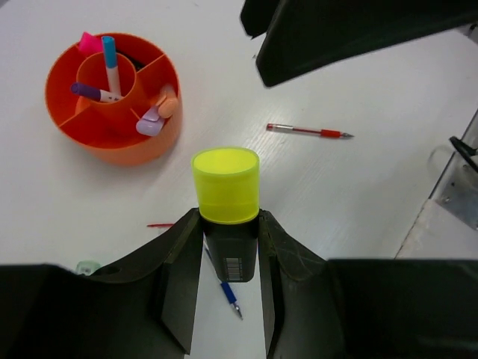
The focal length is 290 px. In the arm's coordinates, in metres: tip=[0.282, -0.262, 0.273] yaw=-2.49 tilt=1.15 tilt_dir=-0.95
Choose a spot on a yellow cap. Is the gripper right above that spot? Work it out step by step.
Yellow cap: pixel (225, 171)
Where the gripper would land: (228, 216)
Gap right in the picture ≈ -0.003 m
Gap up in the picture ≈ 0.009 m
Picture right, in the arm's axes = (cos(yaw), sin(yaw)) = (cos(-2.49), sin(-2.49)) = (-0.795, -0.606)
Picture up, in the arm's axes = (-sin(yaw), cos(yaw)) = (0.606, -0.795)
Move = gap right · picture right + gap up · picture up = -0.003 · (-0.795, -0.606) + 0.009 · (0.606, -0.795) = (0.008, -0.005) m
Goal = tip + move = (0.282, -0.262) + (0.008, -0.005) = (0.290, -0.267) m
Distance to move = √(0.008² + (-0.005)²) = 0.009 m
Lined up (within 0.02 m)? 0.009 < 0.02, so yes
